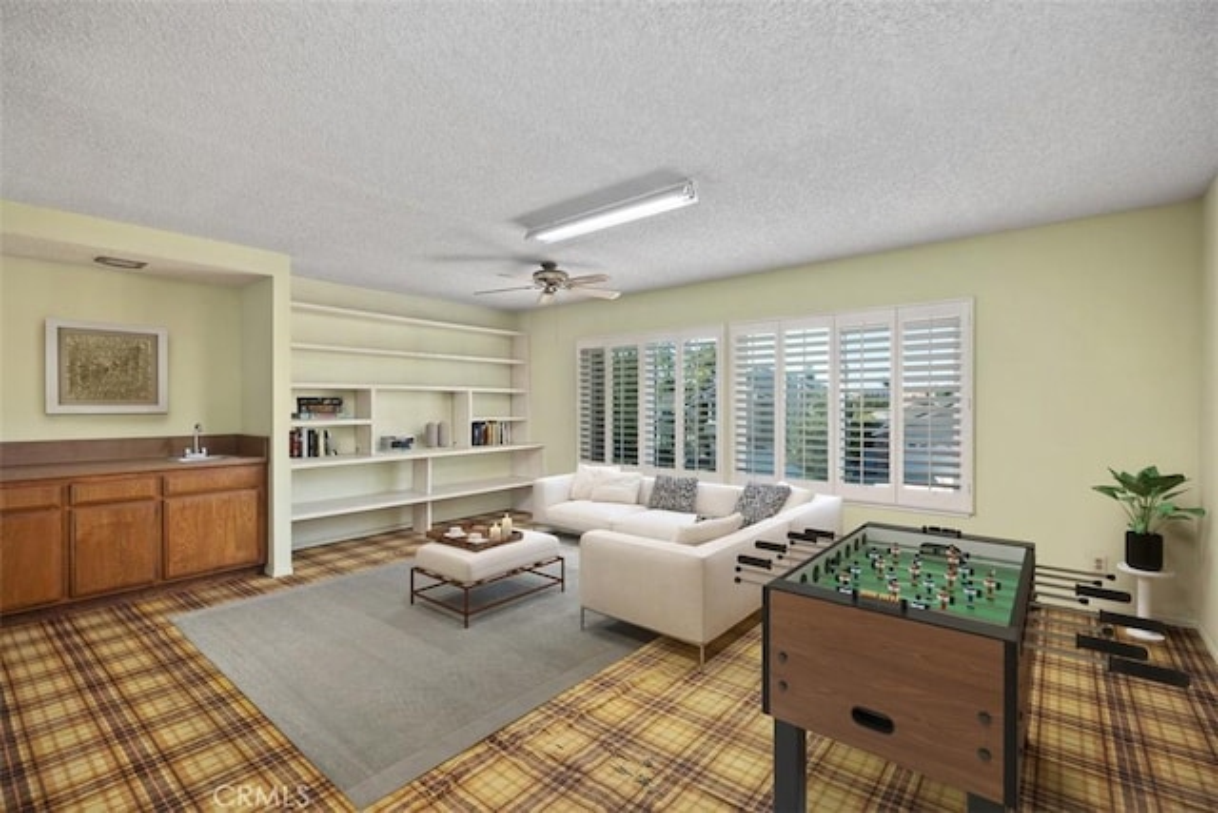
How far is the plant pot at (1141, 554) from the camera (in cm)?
335.9
